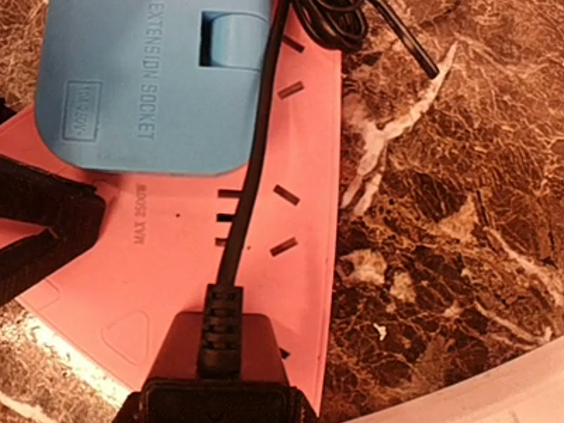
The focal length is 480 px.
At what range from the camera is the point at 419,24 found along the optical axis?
156 mm

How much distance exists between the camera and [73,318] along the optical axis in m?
0.12

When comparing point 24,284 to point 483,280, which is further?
point 483,280

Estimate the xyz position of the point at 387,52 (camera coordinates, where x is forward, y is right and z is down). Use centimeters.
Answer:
(15.7, 3.7, -5.3)

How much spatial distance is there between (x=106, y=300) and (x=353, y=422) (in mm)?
91

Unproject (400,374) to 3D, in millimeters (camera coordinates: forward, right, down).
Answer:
(157, 41, 56)

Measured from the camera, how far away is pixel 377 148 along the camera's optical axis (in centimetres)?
15.7

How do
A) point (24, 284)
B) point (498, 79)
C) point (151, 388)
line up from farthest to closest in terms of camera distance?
point (498, 79), point (24, 284), point (151, 388)

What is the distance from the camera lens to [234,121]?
10.9 cm

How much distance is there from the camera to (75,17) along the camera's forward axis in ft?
0.34

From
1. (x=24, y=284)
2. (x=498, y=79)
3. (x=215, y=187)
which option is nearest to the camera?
(x=24, y=284)

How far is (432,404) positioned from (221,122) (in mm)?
112

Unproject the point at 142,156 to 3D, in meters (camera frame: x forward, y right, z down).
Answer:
(0.105, -0.031, -0.012)

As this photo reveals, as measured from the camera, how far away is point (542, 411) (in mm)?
123

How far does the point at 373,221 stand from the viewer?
0.516 ft

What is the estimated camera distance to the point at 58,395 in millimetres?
163

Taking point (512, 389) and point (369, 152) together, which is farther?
point (369, 152)

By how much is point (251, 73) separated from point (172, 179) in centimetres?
3.4

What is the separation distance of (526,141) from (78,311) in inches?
6.04

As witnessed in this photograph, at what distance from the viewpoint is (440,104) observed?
0.16 metres

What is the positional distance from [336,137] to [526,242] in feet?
0.27

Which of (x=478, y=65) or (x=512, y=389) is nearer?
(x=512, y=389)

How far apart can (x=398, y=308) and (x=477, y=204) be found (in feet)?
0.14
